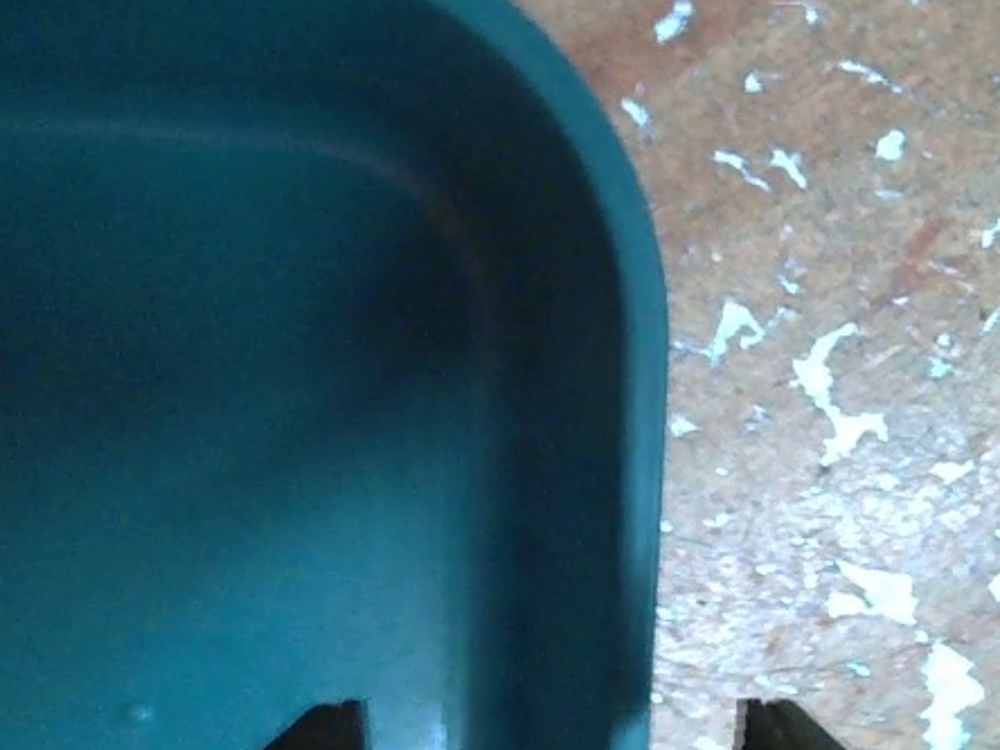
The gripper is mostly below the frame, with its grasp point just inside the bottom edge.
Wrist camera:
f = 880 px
1. How far forward of the tool tip is the teal tray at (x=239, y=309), along the tool axis?
[a] 0.080 m [b] 0.053 m
a
2. To center the gripper on the teal tray, go left or right?
[a] left [b] right
a
3. In the gripper's own coordinates, how far up or down is the teal tray from its approach axis?
[a] up by 0.023 m [b] down by 0.023 m
a
